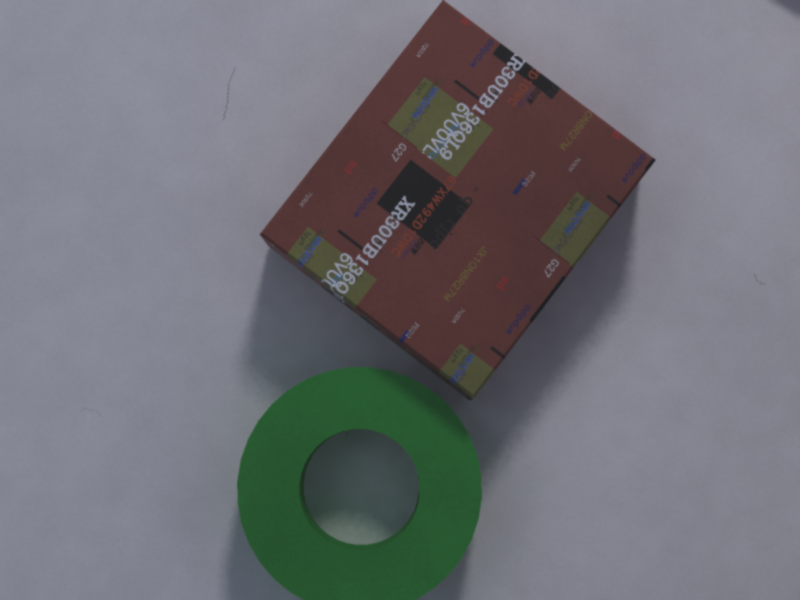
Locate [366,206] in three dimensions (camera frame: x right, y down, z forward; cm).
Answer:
(-0.9, -2.5, 39.4)

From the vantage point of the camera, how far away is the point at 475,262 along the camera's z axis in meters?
0.393

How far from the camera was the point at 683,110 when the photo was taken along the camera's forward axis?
0.424 meters

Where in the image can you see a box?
(456, 200)

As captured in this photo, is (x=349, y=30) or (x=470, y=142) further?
(x=349, y=30)

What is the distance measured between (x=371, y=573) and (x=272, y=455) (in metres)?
0.041

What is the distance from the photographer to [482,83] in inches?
15.62

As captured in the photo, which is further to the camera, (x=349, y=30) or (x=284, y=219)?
(x=349, y=30)

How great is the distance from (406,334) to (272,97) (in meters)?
0.083

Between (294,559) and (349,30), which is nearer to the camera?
(294,559)

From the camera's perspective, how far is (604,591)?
41.3 cm

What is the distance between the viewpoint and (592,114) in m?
0.396

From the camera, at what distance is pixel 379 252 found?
0.393 meters

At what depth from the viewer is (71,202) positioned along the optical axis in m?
0.422

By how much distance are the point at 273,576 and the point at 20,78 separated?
15.8 centimetres

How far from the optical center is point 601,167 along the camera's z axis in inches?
15.54

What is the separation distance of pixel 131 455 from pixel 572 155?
0.147m

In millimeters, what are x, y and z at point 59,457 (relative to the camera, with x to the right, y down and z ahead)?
(-95, 44, 416)
